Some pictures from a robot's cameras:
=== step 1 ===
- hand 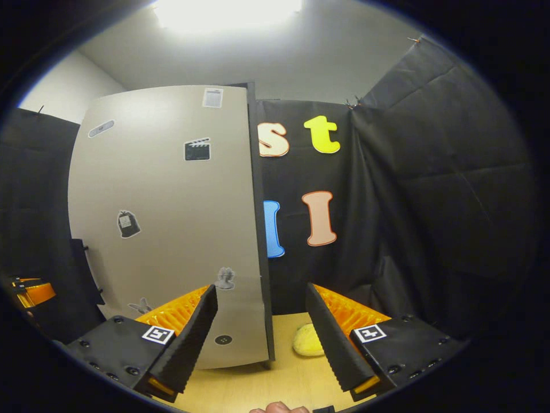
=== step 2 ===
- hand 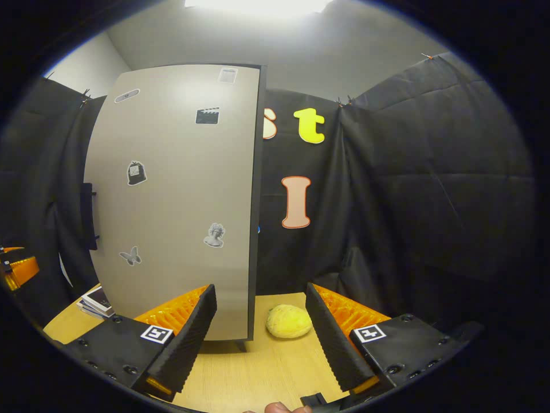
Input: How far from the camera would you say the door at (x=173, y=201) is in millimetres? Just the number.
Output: 296
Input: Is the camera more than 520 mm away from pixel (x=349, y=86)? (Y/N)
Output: Y.
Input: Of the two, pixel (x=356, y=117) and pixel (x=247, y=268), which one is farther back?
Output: pixel (x=356, y=117)
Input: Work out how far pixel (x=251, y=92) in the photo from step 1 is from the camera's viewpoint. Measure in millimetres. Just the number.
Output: 306
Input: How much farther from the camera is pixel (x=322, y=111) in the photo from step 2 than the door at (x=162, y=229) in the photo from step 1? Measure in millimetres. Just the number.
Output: 765
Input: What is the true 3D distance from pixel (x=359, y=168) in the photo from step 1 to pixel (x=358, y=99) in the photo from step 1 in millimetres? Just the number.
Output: 531
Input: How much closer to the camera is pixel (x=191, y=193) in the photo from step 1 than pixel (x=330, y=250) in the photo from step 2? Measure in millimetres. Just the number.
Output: 768
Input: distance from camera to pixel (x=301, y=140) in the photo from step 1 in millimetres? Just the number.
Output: 955
